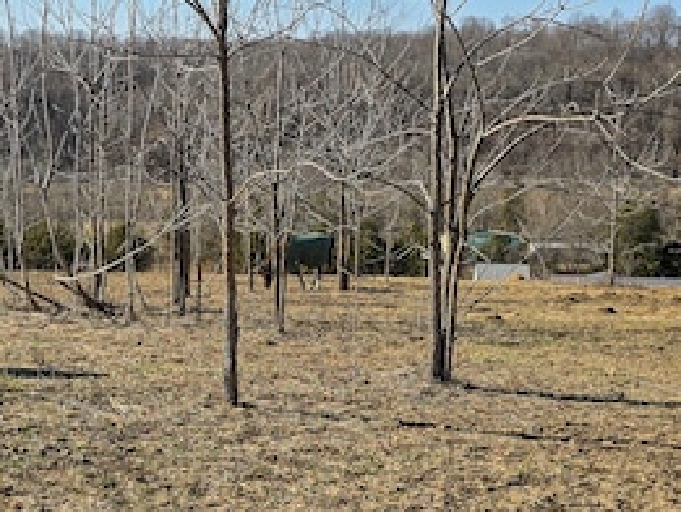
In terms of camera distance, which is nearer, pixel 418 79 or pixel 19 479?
pixel 19 479

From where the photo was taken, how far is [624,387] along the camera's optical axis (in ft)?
28.6

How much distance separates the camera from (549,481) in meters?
5.55

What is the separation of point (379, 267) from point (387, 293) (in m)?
9.72

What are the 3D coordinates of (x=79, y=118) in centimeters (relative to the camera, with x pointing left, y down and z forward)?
(370, -194, 1288)

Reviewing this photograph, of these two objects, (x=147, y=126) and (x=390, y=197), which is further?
(x=390, y=197)

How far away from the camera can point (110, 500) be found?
4754 millimetres

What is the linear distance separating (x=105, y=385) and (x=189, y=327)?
398 cm

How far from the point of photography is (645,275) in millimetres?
31913

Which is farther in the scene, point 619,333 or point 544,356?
point 619,333

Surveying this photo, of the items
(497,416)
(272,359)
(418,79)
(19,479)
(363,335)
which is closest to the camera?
(19,479)

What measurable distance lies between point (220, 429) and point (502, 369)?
3.99 metres

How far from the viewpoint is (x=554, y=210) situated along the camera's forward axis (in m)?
32.5

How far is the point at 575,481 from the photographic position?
557 centimetres

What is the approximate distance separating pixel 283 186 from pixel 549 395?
14.0 ft

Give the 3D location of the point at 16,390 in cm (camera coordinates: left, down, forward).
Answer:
(246, 102, 686)

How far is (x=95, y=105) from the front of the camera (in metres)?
11.2

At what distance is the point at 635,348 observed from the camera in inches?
458

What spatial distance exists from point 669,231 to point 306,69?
2226 centimetres

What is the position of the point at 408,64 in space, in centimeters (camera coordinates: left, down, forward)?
(-97, -288, 1423)

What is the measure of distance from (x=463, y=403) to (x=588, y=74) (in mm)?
2638

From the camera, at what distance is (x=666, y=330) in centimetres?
1404

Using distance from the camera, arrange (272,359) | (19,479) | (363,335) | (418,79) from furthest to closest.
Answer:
(418,79)
(363,335)
(272,359)
(19,479)
